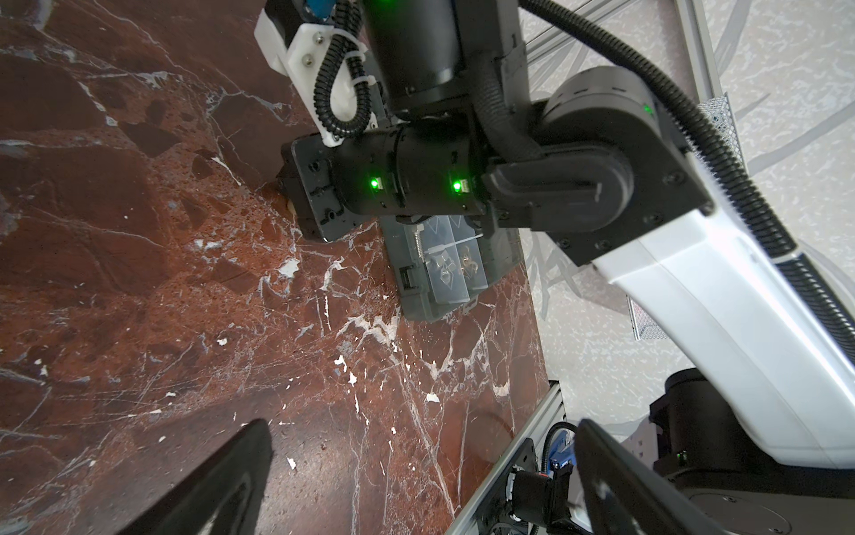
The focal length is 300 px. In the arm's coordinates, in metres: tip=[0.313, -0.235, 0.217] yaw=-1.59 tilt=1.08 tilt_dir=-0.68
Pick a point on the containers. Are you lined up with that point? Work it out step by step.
Containers: pixel (444, 264)
Where the gripper would land, going straight down: (213, 399)
Gap right in the image ≈ 0.228 m
Gap up in the image ≈ 0.141 m
Image right, in the arm's axes = (cos(yaw), sin(yaw)) = (cos(-1.59), sin(-1.59)) = (-0.019, -1.000)
Image up, in the arm's axes = (-sin(yaw), cos(yaw)) = (1.000, -0.019)
Move = gap right × image right + gap up × image up = 0.228 × (-0.019, -1.000) + 0.141 × (1.000, -0.019) = (0.137, -0.231) m
New position = tip + move = (0.313, -0.235) + (0.137, -0.231) = (0.450, -0.466) m
Length of the move = √(0.137² + (-0.231)²) = 0.269 m
Lined up (within 0.02 m)? 0.269 ≥ 0.02, so no
